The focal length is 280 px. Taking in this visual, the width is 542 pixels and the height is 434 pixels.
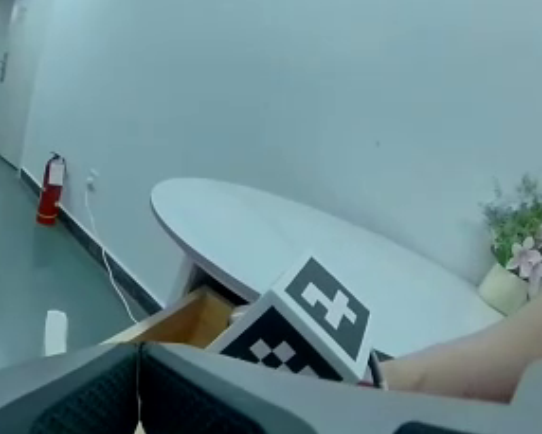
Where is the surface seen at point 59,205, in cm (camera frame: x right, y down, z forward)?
(-138.5, -6.6, 156.5)

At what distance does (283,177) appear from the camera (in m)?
0.953

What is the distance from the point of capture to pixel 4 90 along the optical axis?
1.960 m

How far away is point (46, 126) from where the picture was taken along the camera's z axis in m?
1.616

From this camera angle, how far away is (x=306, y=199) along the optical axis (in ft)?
3.040

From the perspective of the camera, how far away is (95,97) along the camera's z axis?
1343 millimetres

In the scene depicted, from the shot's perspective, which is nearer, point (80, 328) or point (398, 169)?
point (398, 169)

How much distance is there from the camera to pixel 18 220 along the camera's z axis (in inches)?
52.98

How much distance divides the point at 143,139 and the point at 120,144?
17.9 cm

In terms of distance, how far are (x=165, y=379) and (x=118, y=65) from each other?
1.621 metres

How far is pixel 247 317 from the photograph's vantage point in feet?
0.500

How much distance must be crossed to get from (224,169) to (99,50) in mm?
1156

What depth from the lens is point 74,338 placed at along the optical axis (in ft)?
2.955

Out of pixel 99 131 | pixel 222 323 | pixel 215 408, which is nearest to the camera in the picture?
pixel 215 408

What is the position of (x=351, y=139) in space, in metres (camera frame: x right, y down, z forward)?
(0.236, -0.214, 0.863)

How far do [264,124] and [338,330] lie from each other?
34.95 inches

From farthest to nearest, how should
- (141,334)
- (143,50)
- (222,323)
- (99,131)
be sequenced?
(99,131) > (143,50) > (222,323) > (141,334)

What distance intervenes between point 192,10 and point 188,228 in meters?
1.149

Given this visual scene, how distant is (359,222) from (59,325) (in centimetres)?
80.1

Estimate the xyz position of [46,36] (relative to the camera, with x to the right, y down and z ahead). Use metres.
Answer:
(-1.673, -1.532, 1.585)

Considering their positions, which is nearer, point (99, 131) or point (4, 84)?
point (99, 131)

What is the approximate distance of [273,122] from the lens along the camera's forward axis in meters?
0.952
